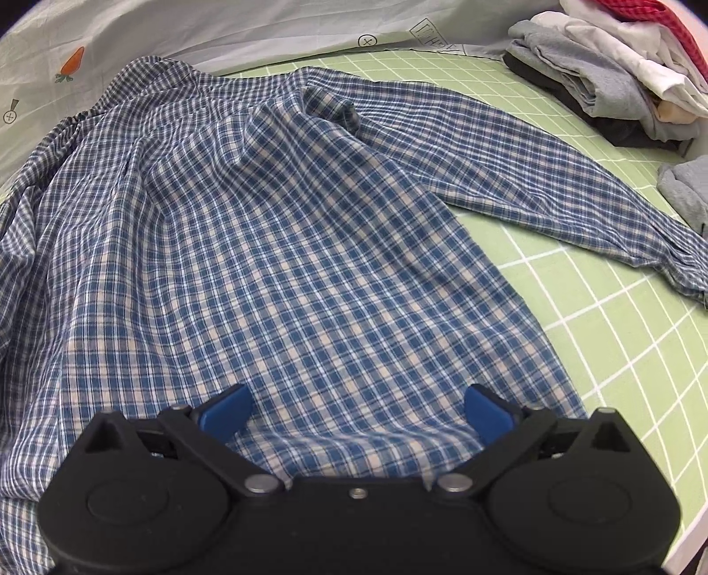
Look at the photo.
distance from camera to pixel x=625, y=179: 26.0 cm
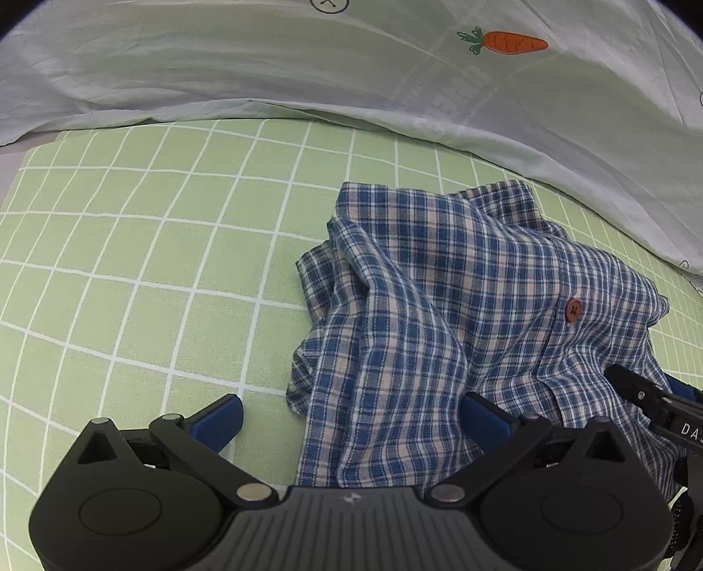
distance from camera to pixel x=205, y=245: 18.0 cm
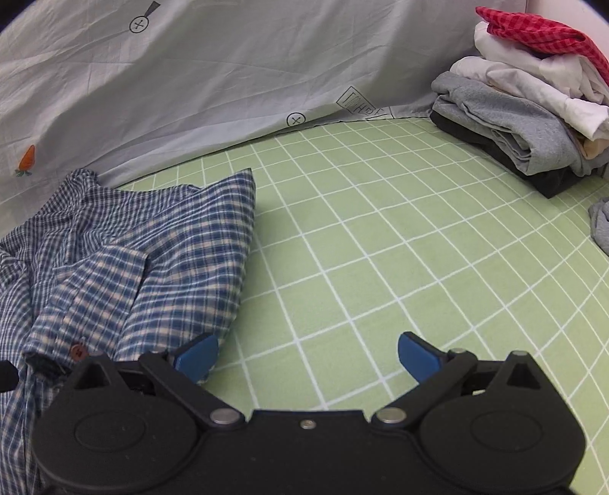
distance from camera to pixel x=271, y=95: 37.2 cm
